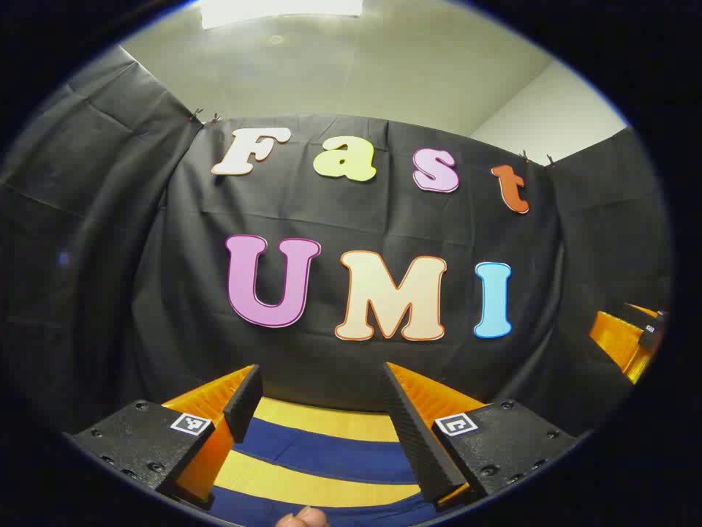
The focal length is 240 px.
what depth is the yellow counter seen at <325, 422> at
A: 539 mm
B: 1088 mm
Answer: A
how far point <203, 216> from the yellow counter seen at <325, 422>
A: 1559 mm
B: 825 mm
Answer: B
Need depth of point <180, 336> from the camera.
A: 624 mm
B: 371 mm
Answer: A
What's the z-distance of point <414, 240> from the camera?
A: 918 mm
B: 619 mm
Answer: B
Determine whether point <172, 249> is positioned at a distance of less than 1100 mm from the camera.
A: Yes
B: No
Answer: A
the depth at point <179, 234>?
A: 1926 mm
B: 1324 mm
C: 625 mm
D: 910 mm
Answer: C
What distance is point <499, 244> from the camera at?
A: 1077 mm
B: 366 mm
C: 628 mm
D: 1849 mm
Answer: C
